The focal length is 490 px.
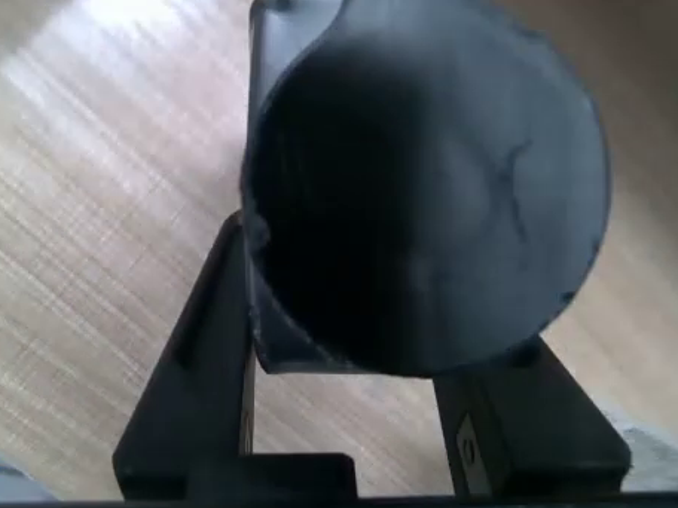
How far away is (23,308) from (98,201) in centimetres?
5.4

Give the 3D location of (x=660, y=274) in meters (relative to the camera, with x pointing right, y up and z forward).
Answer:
(0.165, -0.010, 0.268)

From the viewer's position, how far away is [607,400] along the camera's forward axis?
26.2 cm

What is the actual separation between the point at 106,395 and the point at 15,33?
15.5cm

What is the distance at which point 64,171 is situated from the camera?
0.190 meters

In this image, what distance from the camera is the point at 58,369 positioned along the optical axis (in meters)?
0.195

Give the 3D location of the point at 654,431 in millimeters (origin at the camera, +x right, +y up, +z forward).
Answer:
(164, -93, 272)

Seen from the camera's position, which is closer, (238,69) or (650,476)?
(238,69)

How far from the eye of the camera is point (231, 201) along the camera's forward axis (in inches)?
8.19

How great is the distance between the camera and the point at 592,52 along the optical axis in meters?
0.253

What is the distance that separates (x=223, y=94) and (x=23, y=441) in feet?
0.564

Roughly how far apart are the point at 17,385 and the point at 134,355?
49mm

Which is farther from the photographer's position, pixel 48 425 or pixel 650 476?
pixel 650 476

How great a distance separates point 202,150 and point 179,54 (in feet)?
0.137

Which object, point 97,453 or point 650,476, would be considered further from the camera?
point 650,476

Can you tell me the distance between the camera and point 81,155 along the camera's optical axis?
0.191 metres

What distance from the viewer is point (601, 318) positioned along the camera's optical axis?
0.259m

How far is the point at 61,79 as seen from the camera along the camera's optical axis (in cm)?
18.7

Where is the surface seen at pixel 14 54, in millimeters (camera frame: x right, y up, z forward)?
(-131, 81, 182)

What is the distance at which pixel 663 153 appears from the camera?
0.266 meters

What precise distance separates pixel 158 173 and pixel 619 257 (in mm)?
229
